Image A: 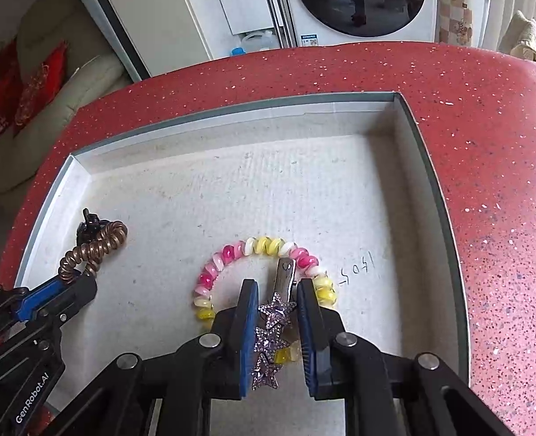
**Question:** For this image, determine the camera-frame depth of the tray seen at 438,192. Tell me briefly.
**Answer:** Approximately 108 mm.

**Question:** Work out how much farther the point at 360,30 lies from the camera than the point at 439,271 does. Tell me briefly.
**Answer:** Something like 761 mm.

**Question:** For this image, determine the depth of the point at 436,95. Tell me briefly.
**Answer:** About 188 mm from the camera.

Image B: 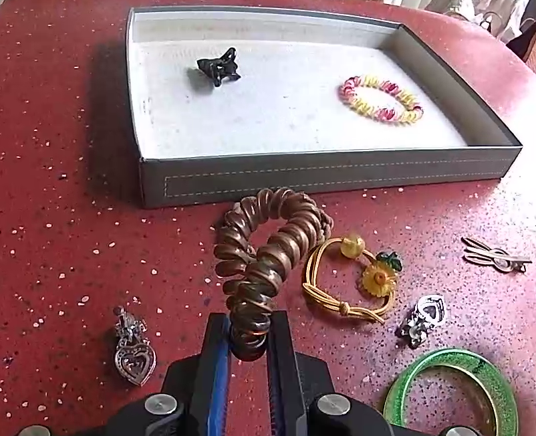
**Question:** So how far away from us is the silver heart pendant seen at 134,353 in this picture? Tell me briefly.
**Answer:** Approximately 169 mm.

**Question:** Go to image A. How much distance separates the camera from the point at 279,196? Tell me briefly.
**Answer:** 167 mm.

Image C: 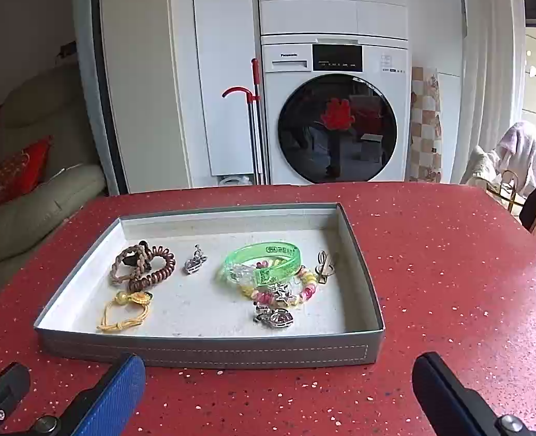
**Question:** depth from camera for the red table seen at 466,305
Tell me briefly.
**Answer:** Estimated at 255 mm.

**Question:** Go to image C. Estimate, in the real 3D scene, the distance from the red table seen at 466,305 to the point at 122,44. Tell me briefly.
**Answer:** Roughly 1172 mm.

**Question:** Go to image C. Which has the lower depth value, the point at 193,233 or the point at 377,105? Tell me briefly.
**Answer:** The point at 193,233 is in front.

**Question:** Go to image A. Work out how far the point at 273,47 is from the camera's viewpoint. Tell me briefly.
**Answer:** Close to 1019 mm.

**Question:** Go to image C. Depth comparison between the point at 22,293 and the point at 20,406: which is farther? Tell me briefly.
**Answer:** The point at 22,293 is the farther one.

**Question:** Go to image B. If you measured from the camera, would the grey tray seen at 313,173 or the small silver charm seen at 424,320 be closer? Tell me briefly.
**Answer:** Closer: the small silver charm

